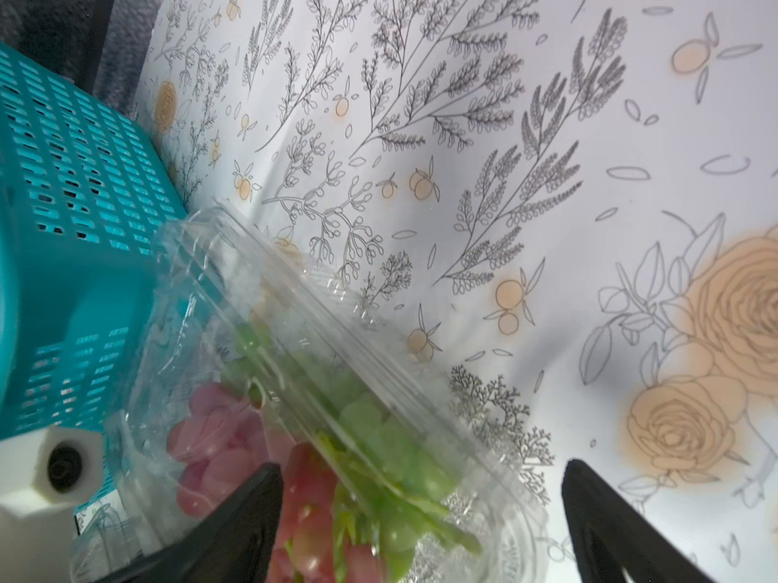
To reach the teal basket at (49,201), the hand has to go left.
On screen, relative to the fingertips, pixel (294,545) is lower.
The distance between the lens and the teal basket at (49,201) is 16.8 centimeters.
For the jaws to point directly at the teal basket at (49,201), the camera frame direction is up.
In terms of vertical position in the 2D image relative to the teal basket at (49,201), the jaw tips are further down.
